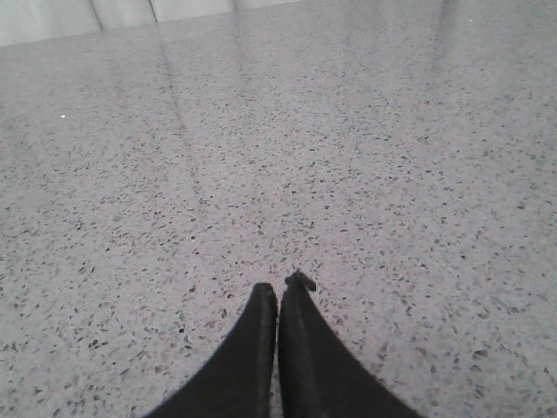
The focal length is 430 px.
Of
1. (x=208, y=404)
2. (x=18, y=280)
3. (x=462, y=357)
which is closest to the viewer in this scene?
(x=208, y=404)

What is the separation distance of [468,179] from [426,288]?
0.077m

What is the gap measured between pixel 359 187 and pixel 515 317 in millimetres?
95

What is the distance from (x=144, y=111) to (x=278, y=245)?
7.73 inches

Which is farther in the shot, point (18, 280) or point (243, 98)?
point (243, 98)

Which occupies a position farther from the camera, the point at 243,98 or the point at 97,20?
the point at 97,20

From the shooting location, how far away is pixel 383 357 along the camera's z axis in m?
0.145

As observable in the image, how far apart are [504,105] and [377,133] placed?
0.085m

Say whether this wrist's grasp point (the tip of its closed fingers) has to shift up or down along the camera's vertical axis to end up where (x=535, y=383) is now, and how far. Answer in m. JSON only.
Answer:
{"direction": "down", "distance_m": 0.026}

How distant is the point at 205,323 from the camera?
0.165 m

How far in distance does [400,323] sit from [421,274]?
2.6cm

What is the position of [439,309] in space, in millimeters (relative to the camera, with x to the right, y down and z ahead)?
(58, 43, 158)

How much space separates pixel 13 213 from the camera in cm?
24.2

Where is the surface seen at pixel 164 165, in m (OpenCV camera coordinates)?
(-0.070, -0.016, 0.265)

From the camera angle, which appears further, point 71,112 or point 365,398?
point 71,112

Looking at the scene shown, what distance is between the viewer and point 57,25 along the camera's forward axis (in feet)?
1.828

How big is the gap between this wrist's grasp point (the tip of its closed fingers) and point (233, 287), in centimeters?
6.4

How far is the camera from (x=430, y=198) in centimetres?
20.9

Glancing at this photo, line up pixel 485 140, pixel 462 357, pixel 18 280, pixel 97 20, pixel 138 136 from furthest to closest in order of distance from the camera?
1. pixel 97 20
2. pixel 138 136
3. pixel 485 140
4. pixel 18 280
5. pixel 462 357

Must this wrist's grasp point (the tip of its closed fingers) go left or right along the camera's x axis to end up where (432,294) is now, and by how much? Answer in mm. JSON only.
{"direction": "right", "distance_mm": 58}

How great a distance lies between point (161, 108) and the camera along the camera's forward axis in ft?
1.111

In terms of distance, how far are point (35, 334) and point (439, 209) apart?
0.594ft

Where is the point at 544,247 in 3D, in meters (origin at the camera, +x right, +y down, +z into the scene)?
(0.108, 0.023, 0.176)

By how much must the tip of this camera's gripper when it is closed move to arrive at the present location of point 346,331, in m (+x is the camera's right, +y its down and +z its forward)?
(0.025, 0.017, 0.039)

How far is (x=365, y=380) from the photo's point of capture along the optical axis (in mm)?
72

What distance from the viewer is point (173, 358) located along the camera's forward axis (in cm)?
15.4

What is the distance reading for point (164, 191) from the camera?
24.2 cm
